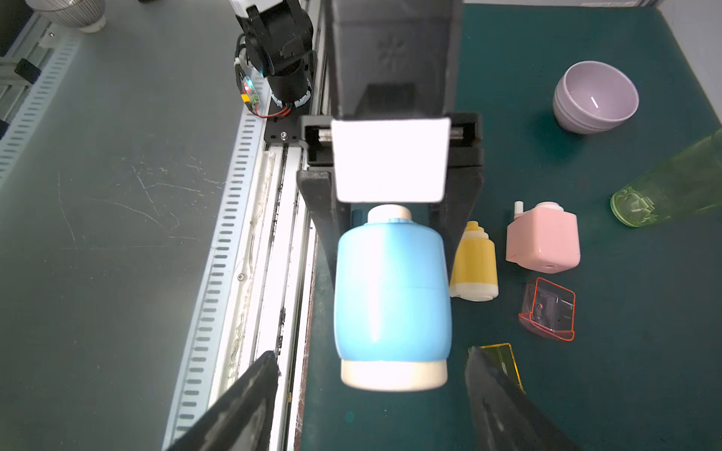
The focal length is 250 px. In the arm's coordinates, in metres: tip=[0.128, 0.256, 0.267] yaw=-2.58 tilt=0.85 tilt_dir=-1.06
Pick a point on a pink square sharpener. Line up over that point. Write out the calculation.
Pink square sharpener: at (542, 237)
Going straight down, the gripper lands at: (368, 362)
Error right in the picture ≈ 0.218 m
Error up in the picture ≈ 0.111 m
Picture right, in the arm's axes = (cos(yaw), sin(yaw)) = (cos(-2.58), sin(-2.58)) = (-0.846, -0.533)
Picture up, in the arm's axes = (-sin(yaw), cos(yaw)) = (0.533, -0.846)
Move = error right · picture right + error up · picture up = 0.218 · (-0.846, -0.533) + 0.111 · (0.533, -0.846) = (-0.125, -0.210) m
Goal = tip + move = (0.128, 0.256) + (-0.125, -0.210) = (0.003, 0.046) m
Distance to move = √((-0.125)² + (-0.210)²) = 0.244 m
Lined up to begin with (within 0.02 m)? 0.244 ≥ 0.02, so no
